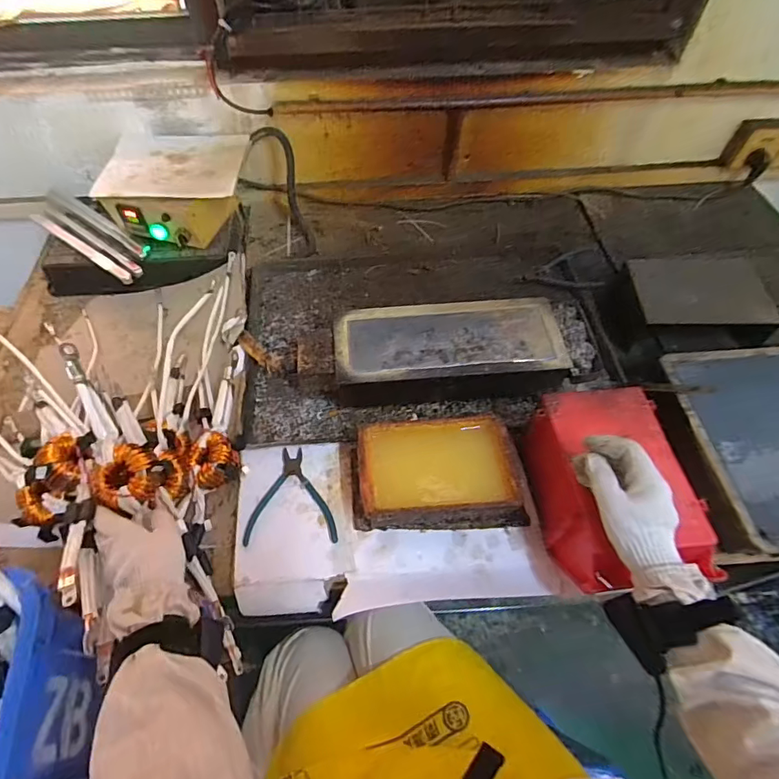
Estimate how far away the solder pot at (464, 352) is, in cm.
73.5
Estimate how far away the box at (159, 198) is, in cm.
89.8
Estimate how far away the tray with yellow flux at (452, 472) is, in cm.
63.4
